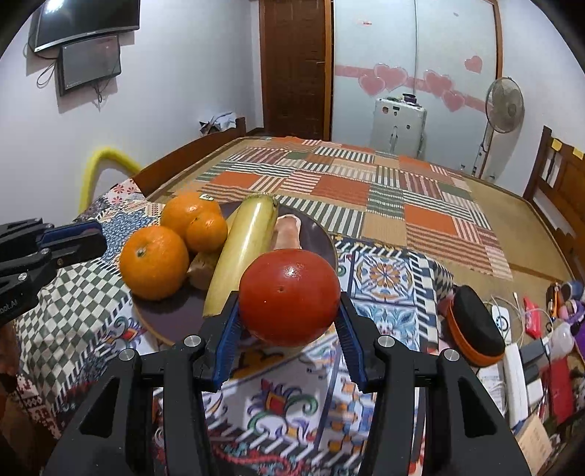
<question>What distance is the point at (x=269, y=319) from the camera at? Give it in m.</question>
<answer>~0.090 meters</answer>
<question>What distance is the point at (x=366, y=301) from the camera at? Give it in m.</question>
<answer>~0.190 meters</answer>
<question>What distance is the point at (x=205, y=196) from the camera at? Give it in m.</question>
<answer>~0.216 meters</answer>
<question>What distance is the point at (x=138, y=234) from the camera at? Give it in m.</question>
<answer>~0.158 meters</answer>
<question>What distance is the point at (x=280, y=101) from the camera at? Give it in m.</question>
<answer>~2.390 meters</answer>
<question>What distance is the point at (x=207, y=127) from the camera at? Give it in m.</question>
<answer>~1.682 meters</answer>
